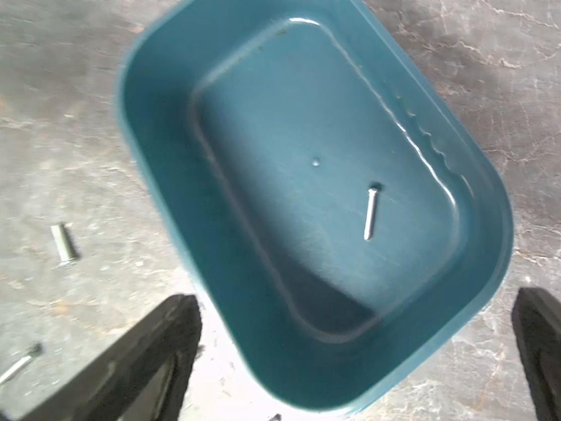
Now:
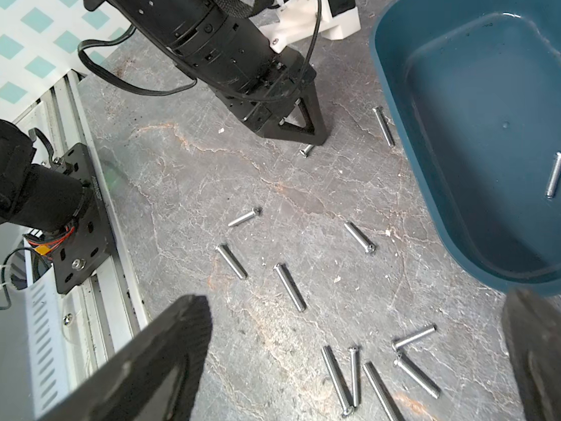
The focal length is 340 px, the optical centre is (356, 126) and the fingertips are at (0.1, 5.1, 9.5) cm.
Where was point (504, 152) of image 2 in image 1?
[318, 195]
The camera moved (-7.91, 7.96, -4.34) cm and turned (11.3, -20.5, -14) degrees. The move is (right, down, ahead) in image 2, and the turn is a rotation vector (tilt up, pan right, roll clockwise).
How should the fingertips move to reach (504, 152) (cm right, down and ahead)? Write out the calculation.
In image 1: (318, 195)
Lens distortion: small
Without the rotation = (318, 195) rotated by (-11.3, 20.5, 14) degrees = (416, 274)
Parallax in y = 274 − 152 = 122 px
Pixels from centre = 274 − 126 = 148 px
Depth = (focal length × move down − pixels from centre × move ahead) / parallax = (340 × 7.96 − 148 × (-4.34)) / 122 = (2706.4 − (-642.32)) / 122 = 3348.72 / 122 = 27.4 cm
Right of the camera = (x − centre x) × depth / focal length = (504 − 356) × 27.4 / 340 = 11.9 cm
Down from the camera = (y − centre y) × depth / focal length = (152 − 126) × 27.4 / 340 = 2.1 cm
Offset = (right, down, depth) − fingertips = (11.9, 2.1, 27.4) − (0.1, 5.1, 9.5) = (11.8, -3.0, 17.9) cm
Between the fingers? no
